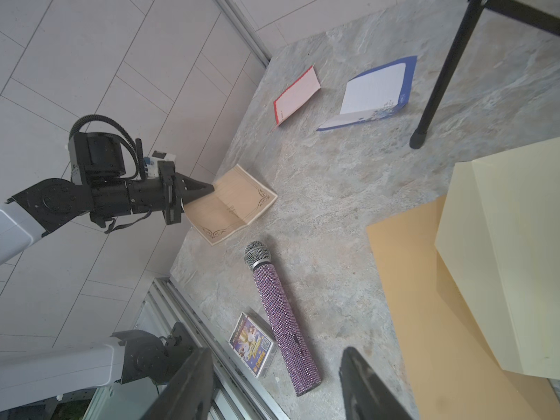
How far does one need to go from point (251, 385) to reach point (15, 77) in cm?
70.5

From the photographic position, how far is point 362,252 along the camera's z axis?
0.350 metres

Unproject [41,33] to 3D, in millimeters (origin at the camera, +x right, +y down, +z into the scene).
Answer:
(-475, -328, 472)

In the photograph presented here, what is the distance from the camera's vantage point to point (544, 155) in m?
0.270

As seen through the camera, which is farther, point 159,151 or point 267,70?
point 267,70

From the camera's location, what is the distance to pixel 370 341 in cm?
29.9

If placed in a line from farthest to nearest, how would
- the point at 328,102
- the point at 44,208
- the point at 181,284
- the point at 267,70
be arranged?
the point at 267,70
the point at 181,284
the point at 328,102
the point at 44,208

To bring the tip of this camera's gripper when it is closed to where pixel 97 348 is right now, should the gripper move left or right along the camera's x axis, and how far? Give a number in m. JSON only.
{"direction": "left", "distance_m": 0.274}

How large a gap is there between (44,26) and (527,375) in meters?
0.884

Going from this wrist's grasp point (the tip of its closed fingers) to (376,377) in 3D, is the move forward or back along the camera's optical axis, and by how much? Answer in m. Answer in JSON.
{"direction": "back", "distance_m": 0.020}

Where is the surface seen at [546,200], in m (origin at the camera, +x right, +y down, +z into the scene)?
(0.277, -0.009, 0.255)

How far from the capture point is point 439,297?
0.275m

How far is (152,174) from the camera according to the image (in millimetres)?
460

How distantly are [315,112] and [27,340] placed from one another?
0.841 meters

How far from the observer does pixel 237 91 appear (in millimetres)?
753

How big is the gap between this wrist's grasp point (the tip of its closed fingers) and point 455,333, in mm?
261

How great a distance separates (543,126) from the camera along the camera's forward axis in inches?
11.11

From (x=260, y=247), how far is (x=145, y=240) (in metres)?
0.416

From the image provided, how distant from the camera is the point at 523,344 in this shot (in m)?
0.223

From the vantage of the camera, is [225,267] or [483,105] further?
[225,267]

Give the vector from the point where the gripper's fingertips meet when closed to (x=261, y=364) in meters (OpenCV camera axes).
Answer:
(-0.027, 0.172, 0.268)

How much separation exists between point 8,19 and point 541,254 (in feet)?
2.878

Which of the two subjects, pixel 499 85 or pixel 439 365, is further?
pixel 499 85

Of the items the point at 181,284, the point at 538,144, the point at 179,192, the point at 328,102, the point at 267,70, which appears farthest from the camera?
the point at 267,70

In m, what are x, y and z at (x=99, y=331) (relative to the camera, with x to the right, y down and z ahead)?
(-0.504, 0.316, 0.626)

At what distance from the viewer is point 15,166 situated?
478 millimetres

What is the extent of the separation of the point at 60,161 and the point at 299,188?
540 mm
